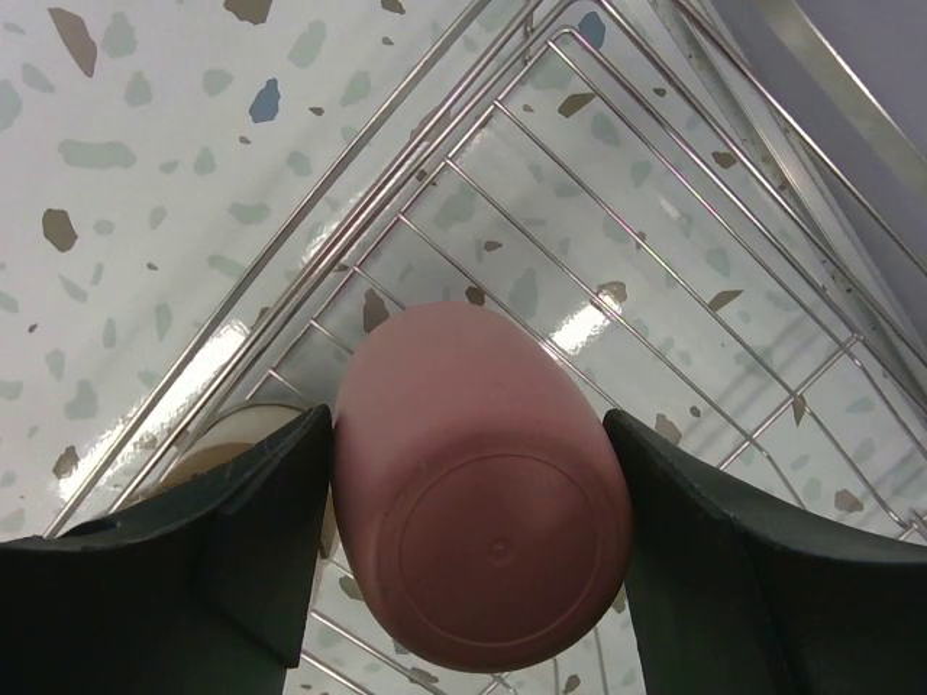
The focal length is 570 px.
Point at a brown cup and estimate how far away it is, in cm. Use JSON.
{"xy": [481, 493], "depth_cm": 10.2}
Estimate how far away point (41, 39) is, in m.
0.234
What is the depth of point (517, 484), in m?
0.102
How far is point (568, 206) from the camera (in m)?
0.267
